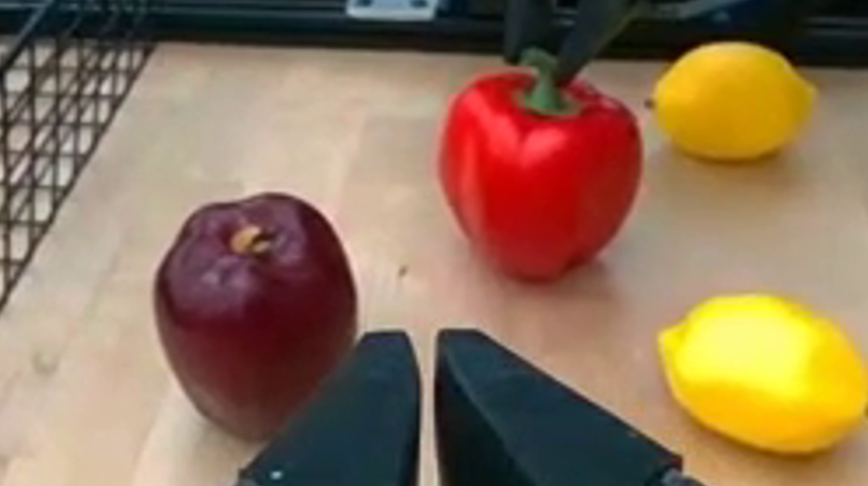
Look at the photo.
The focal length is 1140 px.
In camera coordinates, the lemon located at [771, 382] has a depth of 37.2cm.
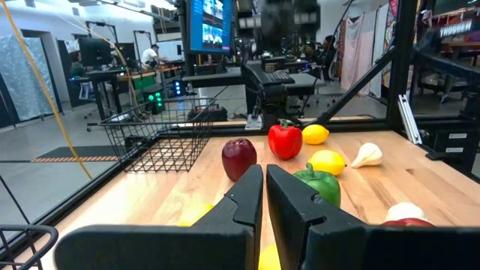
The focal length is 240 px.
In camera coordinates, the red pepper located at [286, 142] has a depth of 54.7cm.
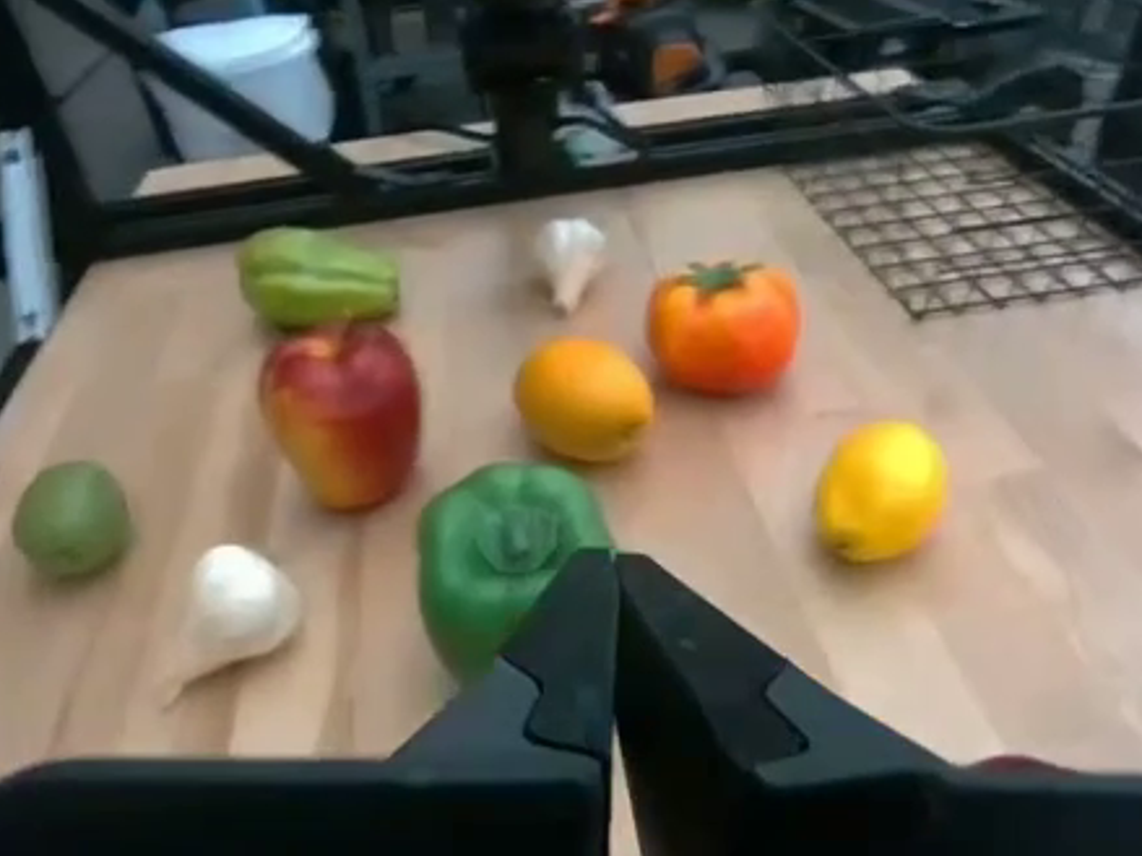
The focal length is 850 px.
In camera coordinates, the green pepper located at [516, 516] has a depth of 29.9cm.
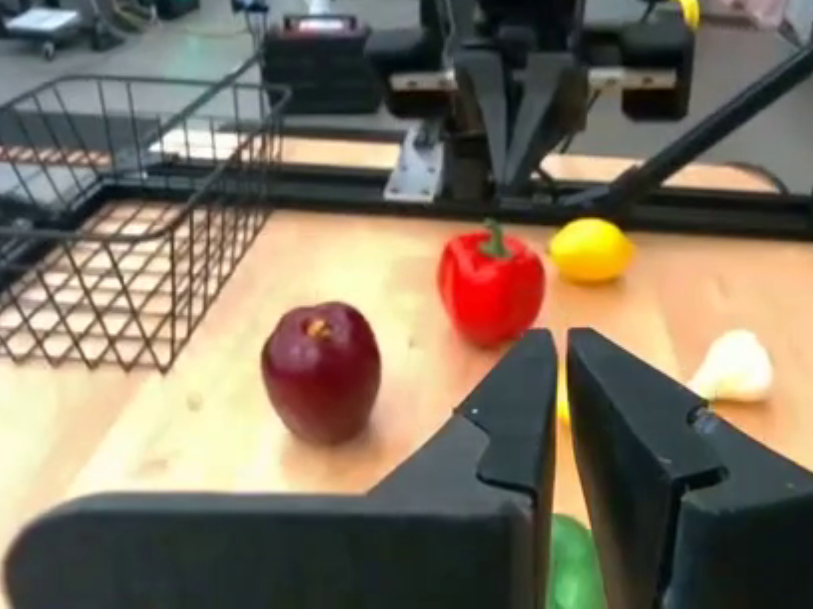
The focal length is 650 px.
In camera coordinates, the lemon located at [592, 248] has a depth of 54.9cm.
